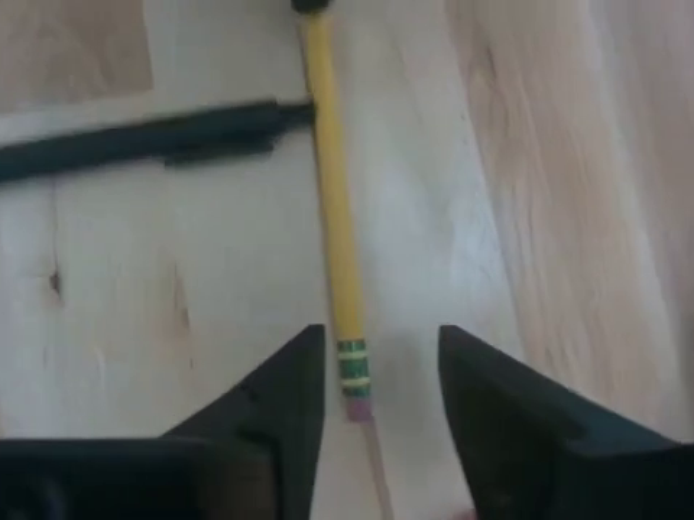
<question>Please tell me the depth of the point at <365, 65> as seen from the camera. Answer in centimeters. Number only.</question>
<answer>13.7</answer>
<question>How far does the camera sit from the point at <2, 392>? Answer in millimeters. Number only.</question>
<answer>120</answer>
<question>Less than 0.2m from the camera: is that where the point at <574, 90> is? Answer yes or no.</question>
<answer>yes</answer>
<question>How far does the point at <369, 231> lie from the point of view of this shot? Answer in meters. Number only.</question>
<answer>0.131</answer>
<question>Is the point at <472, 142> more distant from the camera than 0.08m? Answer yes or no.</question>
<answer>yes</answer>
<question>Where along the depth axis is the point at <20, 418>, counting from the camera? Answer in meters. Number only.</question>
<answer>0.120</answer>
